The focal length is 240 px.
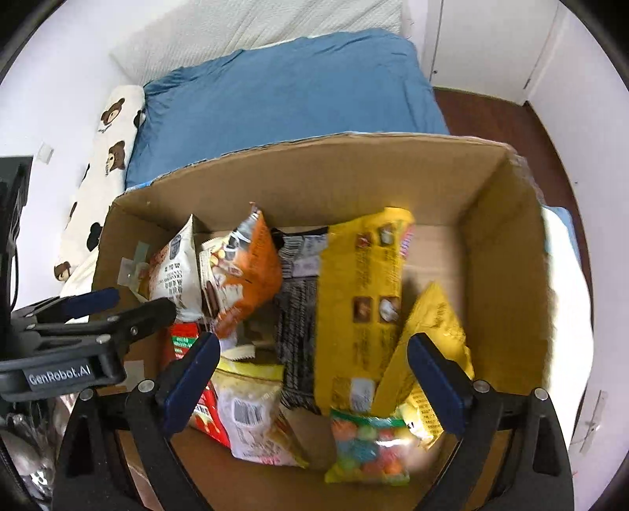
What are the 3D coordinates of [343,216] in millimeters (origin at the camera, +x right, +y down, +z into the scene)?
(26, -43, 197)

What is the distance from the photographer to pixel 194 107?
82.5 centimetres

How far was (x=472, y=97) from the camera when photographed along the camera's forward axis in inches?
42.57

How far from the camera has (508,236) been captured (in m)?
0.115

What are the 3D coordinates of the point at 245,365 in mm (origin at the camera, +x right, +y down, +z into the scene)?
(-58, 84, 193)

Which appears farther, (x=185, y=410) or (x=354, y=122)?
(x=354, y=122)

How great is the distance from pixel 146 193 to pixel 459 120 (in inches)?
63.53

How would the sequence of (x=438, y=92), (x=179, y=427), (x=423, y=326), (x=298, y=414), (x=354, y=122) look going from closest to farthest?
(x=179, y=427), (x=423, y=326), (x=298, y=414), (x=354, y=122), (x=438, y=92)

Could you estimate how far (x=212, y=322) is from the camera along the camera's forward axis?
0.668ft

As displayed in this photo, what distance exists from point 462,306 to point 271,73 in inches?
43.22

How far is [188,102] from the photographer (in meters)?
0.843

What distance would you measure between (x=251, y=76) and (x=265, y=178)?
104.5 cm

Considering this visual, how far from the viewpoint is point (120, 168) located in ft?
2.700

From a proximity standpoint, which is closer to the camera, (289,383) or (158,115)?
(289,383)

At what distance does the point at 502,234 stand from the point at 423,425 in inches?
5.35

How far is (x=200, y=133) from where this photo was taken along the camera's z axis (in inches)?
30.68

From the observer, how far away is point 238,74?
814 millimetres

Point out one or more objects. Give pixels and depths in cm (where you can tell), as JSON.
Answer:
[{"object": "white cranberry oat cookie pack", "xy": [175, 271], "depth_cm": 20.1}, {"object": "candy-ball bag", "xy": [366, 444], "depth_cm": 15.1}, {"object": "cardboard box", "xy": [354, 173], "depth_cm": 14.0}, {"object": "orange panda snack bag", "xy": [248, 271], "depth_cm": 17.6}, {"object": "blue duvet", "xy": [291, 87], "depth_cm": 74.4}, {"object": "bear-print pillow", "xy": [102, 165]}]
